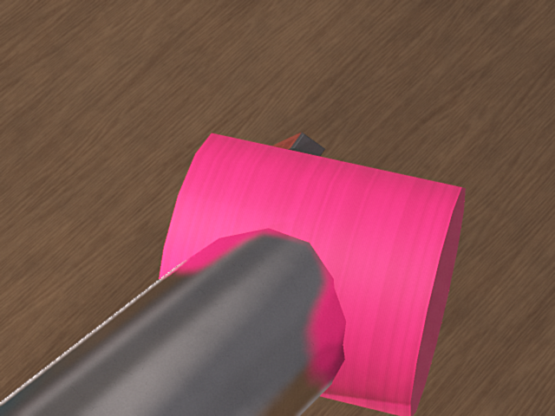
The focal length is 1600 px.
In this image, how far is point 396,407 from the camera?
2.323 feet

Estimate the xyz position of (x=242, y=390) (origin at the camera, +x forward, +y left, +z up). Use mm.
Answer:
(625, 14, -71)

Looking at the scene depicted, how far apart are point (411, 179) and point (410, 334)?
7.6cm

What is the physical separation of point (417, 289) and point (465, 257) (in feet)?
5.233

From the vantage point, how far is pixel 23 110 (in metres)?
2.436

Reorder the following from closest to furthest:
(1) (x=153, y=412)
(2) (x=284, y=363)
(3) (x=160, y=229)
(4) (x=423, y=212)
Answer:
(1) (x=153, y=412) < (2) (x=284, y=363) < (4) (x=423, y=212) < (3) (x=160, y=229)

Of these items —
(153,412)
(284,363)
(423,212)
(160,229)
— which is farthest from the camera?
(160,229)

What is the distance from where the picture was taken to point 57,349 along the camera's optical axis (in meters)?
2.168

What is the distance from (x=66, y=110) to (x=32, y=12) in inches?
8.73

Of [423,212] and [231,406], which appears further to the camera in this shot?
[423,212]

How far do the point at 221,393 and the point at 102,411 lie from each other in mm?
55

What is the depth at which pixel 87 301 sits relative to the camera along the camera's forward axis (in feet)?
7.274

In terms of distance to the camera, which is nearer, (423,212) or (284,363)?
(284,363)

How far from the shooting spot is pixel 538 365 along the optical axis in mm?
2145

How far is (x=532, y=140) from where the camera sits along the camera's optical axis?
7.838ft

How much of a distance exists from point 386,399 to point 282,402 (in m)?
0.070

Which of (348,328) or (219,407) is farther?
(348,328)

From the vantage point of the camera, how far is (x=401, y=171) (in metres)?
2.355

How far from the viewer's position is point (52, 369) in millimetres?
606

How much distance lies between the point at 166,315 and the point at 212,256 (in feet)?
0.169

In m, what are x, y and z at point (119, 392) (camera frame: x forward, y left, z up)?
(0.591, 0.058, -0.068)

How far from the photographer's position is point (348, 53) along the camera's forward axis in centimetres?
250.3

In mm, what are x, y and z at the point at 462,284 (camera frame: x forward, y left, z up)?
(2228, -257, -107)
